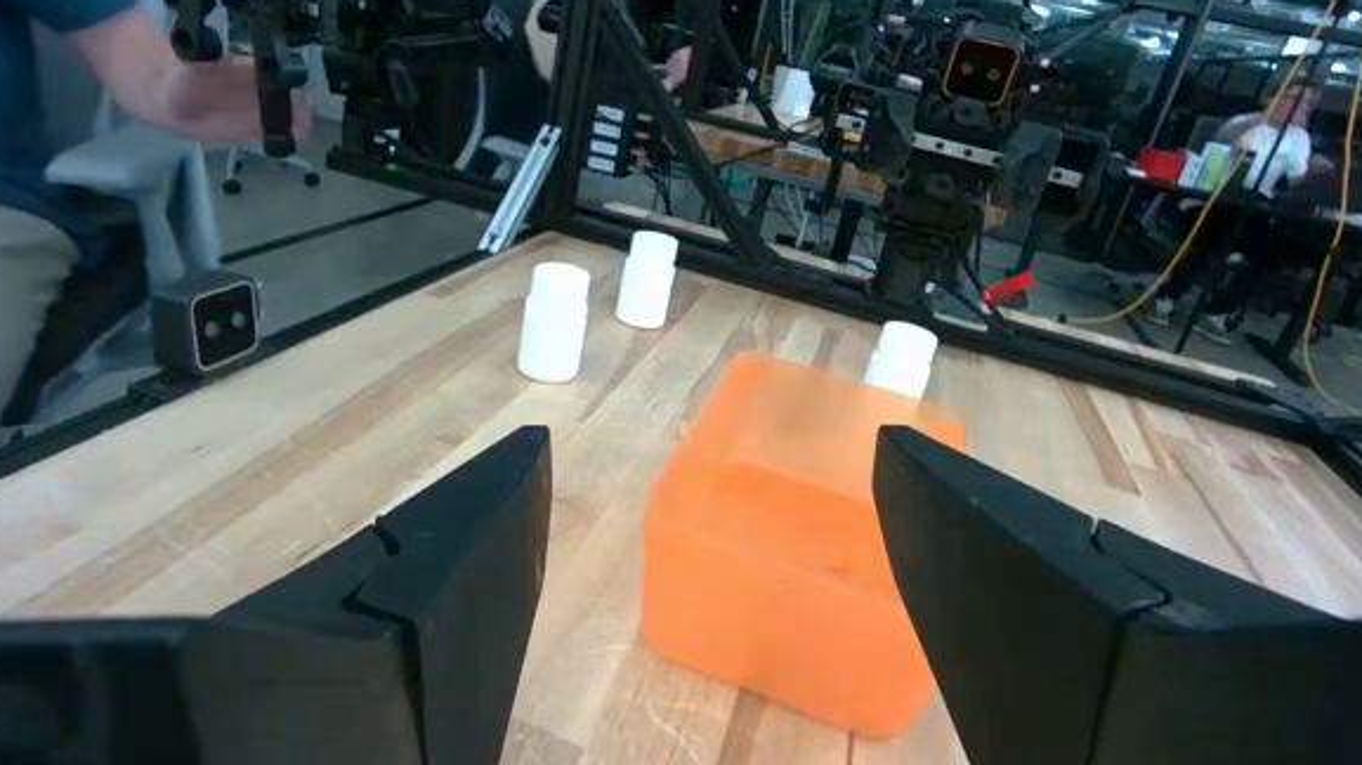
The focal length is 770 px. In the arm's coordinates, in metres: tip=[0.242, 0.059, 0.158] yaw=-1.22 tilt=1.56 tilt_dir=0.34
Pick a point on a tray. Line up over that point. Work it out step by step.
Tray: pixel (794, 515)
Spot straight below the gripper: below the image
Gap right in the image ≈ 0.090 m
Gap up in the image ≈ 0.258 m
Image right, in the arm's axes = (cos(yaw), sin(yaw)) = (cos(-1.22), sin(-1.22)) = (0.344, -0.939)
Image up, in the arm's axes = (-sin(yaw), cos(yaw)) = (0.939, 0.344)
Move = gap right · image right + gap up · image up = 0.090 · (0.344, -0.939) + 0.258 · (0.939, 0.344) = (0.273, 0.004) m
Goal = tip + move = (0.242, 0.059) + (0.273, 0.004) = (0.515, 0.063) m
Distance to move = √(0.273² + 0.004²) = 0.273 m
Lined up before moving (within 0.02 m)? 0.273 ≥ 0.02, so no
